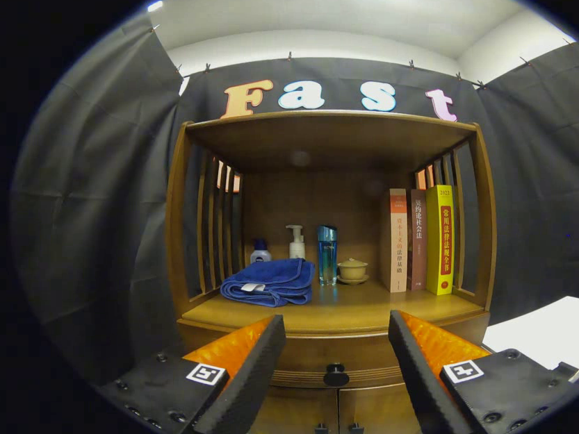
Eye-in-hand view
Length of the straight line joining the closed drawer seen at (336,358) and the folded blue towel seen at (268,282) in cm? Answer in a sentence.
As the crow flies, the closed drawer seen at (336,358) to the folded blue towel seen at (268,282) is 22.1 centimetres.
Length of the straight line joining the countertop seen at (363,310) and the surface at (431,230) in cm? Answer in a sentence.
As the crow flies, the countertop seen at (363,310) to the surface at (431,230) is 25.5 centimetres.
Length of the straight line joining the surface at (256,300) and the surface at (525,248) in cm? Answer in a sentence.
As the crow flies, the surface at (256,300) to the surface at (525,248) is 136.4 centimetres.
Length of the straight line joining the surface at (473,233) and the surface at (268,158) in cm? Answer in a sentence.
As the crow flies, the surface at (473,233) to the surface at (268,158) is 90.8 centimetres.
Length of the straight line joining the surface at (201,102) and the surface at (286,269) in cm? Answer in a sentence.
As the crow flies, the surface at (201,102) to the surface at (286,269) is 122.5 centimetres.
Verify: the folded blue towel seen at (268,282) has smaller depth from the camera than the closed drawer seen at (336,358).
No.
